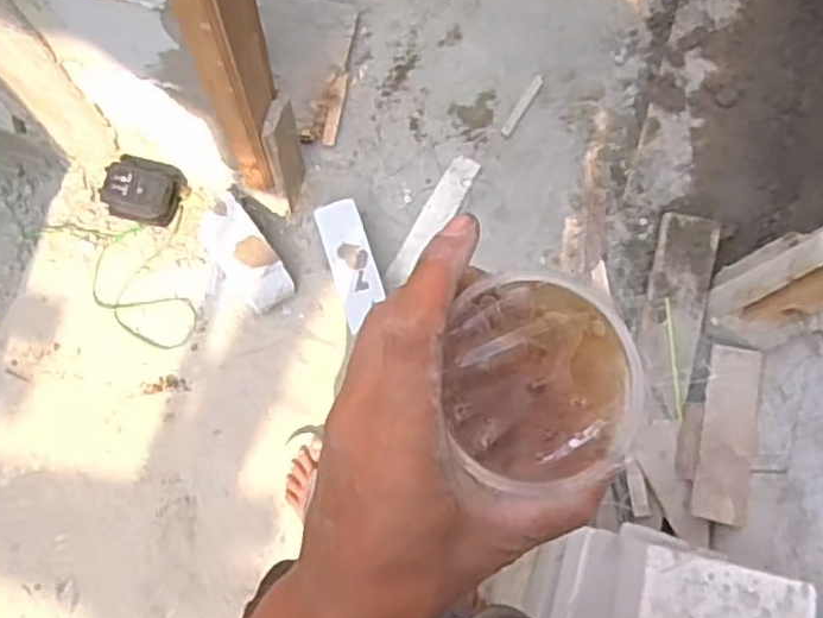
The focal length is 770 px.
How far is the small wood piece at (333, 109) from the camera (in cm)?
148.1
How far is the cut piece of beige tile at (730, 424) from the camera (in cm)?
124.3
